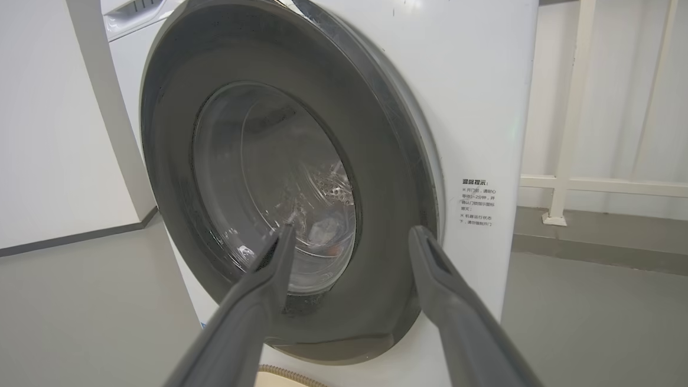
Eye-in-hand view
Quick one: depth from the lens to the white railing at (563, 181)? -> 867 millimeters
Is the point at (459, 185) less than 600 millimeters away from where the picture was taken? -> yep
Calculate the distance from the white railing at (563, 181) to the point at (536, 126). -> 189 millimeters
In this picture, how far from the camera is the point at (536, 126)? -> 862 millimeters
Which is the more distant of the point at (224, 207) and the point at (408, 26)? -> the point at (224, 207)
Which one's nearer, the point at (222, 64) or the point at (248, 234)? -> the point at (222, 64)
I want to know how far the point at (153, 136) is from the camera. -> 390 millimeters
